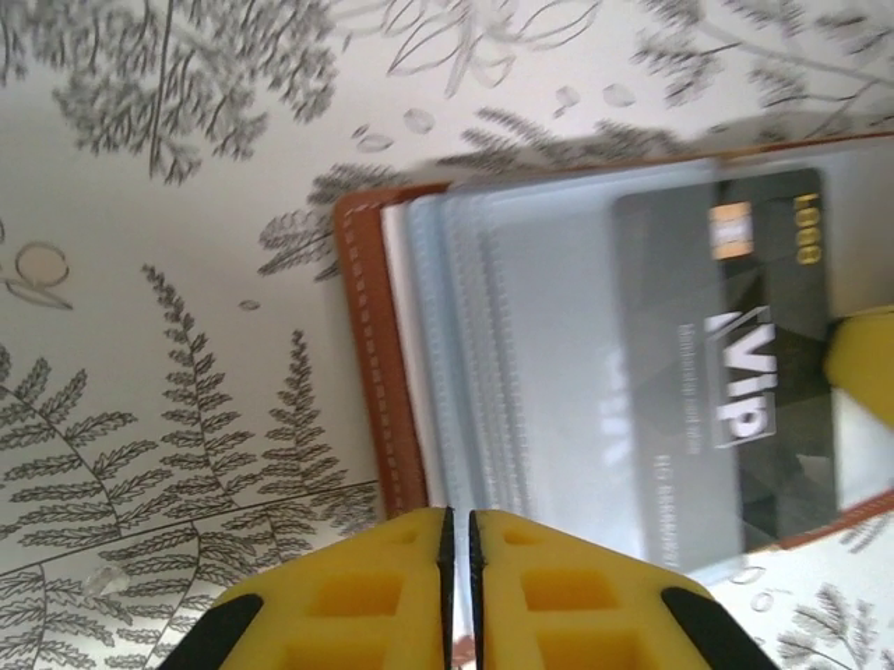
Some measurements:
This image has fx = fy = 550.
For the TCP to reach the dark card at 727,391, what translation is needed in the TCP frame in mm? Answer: The TCP reaches the dark card at 727,391 after a tool-frame translation of 60mm right, 8mm up and 35mm forward.
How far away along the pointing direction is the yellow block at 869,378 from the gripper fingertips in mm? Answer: The yellow block at 869,378 lies ahead of the gripper tips, along the gripper axis, by 31mm.
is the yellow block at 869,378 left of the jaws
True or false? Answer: false
